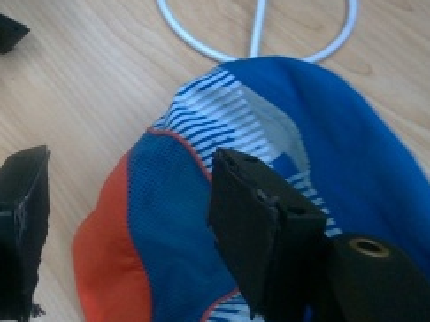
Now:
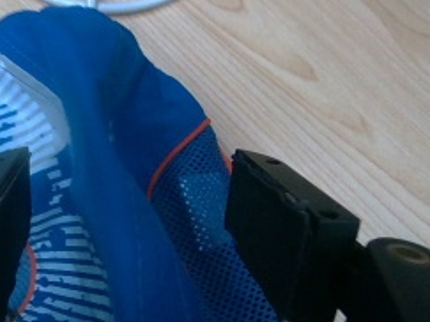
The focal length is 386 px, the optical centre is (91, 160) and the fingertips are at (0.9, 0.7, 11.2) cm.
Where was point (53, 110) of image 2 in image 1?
[276, 127]
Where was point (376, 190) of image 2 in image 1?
out of view
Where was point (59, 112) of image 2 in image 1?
[284, 128]
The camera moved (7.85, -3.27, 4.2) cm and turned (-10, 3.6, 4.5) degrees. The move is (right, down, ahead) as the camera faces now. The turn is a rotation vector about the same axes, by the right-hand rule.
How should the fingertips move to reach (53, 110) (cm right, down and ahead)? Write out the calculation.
Match in image 1: (276, 127)
Lens distortion: small
Corrected for the turn = (276, 127) rotated by (10, -3.6, -4.5) degrees = (247, 46)
Disparity in x = 247 - 53 = 194 px
Pixels from centre = 247 - 91 = 156 px
Depth = (focal length * move right - pixels from centre * move ahead) / disparity = (386 * 7.85 - 156 * 4.2) / 194 = (3030.1 - 655.2) / 194 = 2374.9 / 194 = 12.2 cm
Right of the camera = (x - centre x) * depth / focal length = (53 - 91) * 12.2 / 386 = -1.2 cm
Down from the camera = (y - centre y) * depth / focal length = (110 - 160) * 12.2 / 386 = -1.6 cm
From the fingertips = (right, down, depth) - fingertips = (-1.2, -1.6, 12.2) - (0.9, 0.7, 11.2) = (-2.1, -2.3, 1.0) cm
Is that point where the fingertips would close? no
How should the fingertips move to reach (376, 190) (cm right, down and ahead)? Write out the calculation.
Match in image 1: out of view, so can't triangulate
Depth by eye: about 18.1 cm
Right of the camera = (x - centre x) * depth / focal length = (376 - 91) * 18.1 / 386 = 13.4 cm
Down from the camera = (y - centre y) * depth / focal length = (190 - 160) * 18.1 / 386 = 1.4 cm
From the fingertips = (right, down, depth) - fingertips = (13.4, 1.4, 18.1) - (0.9, 0.7, 11.2) = (12.5, 0.7, 6.9) cm
Is that point where the fingertips would close? no
